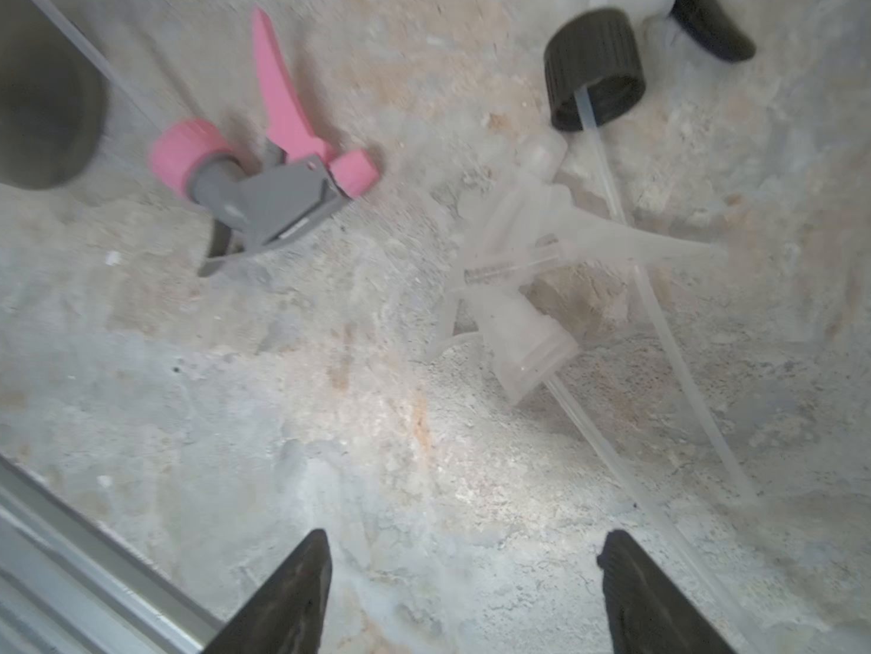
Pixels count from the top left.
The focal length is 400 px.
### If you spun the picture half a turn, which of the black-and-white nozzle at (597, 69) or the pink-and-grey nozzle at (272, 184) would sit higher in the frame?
the pink-and-grey nozzle

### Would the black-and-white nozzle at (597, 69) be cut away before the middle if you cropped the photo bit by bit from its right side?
yes

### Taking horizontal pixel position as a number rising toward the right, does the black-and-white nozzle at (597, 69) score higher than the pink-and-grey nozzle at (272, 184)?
yes

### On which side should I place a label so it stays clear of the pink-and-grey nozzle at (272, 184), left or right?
right

